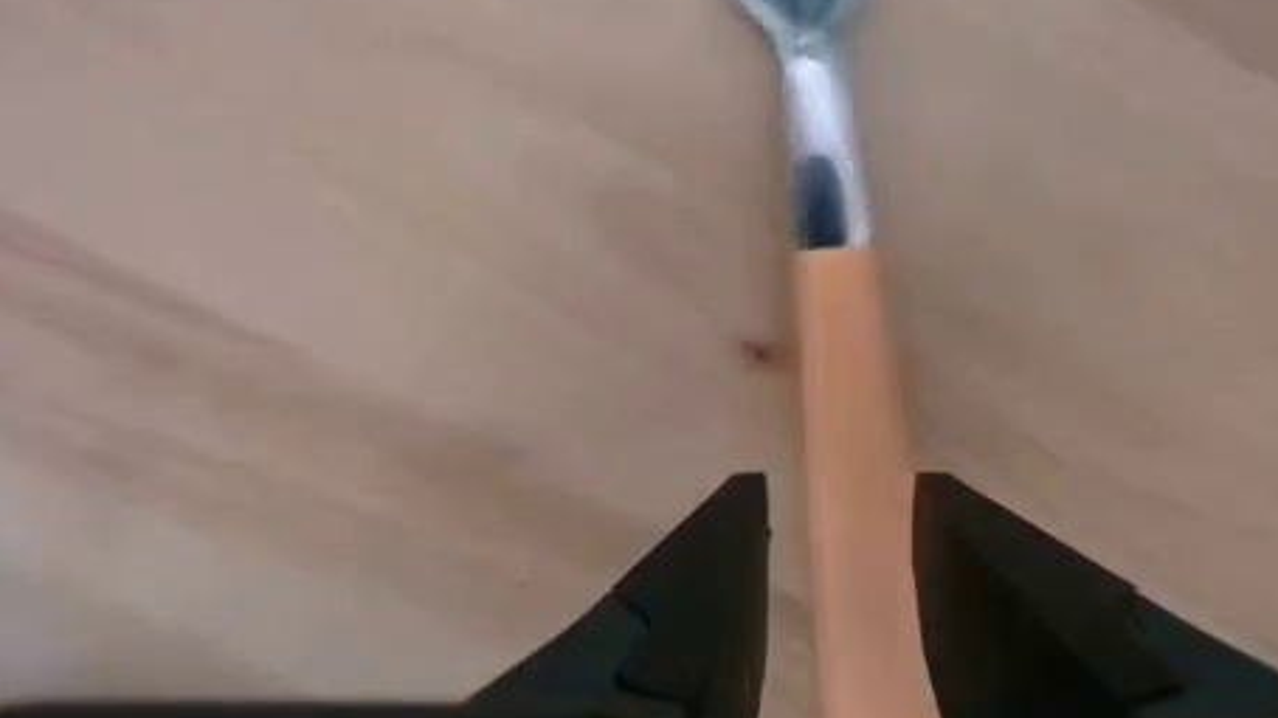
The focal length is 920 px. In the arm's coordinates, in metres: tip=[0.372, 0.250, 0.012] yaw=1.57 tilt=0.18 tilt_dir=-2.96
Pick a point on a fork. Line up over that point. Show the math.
Fork: pixel (831, 381)
Going straight down, the gripper lands at: (841, 469)
Gap right in the image ≈ -0.001 m
Gap up in the image ≈ 0.012 m
Image right, in the arm's axes = (cos(yaw), sin(yaw)) = (cos(1.57), sin(1.57)) = (0.001, 1.000)
Image up, in the arm's axes = (-sin(yaw), cos(yaw)) = (-1.000, 0.001)
Move = gap right × image right + gap up × image up = -0.001 × (0.001, 1.000) + 0.012 × (-1.000, 0.001) = (-0.012, -0.001) m
Target = tip + move = (0.372, 0.250) + (-0.012, -0.001) = (0.360, 0.249) m
Distance to move = √((-0.012)² + (-0.001)²) = 0.012 m
Lined up before the move (within 0.02 m)? 0.012 < 0.02, so yes
